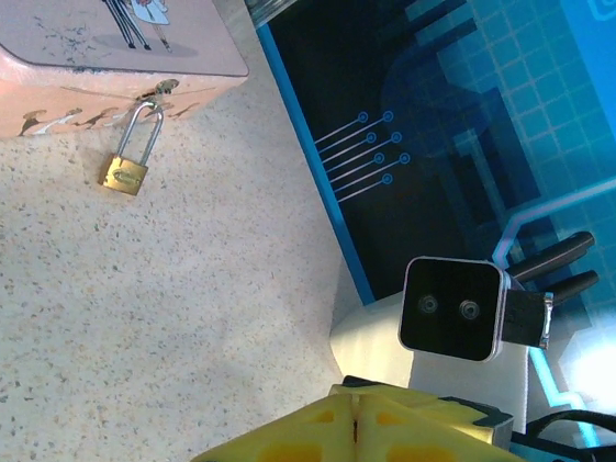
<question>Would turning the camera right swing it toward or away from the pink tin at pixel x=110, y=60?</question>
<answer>Away from.</answer>
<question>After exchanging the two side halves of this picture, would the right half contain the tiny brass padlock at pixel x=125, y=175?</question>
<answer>Yes.</answer>
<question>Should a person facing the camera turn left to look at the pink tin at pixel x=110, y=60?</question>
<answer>No.</answer>
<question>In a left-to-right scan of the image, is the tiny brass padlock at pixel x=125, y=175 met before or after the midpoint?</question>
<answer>Before.</answer>
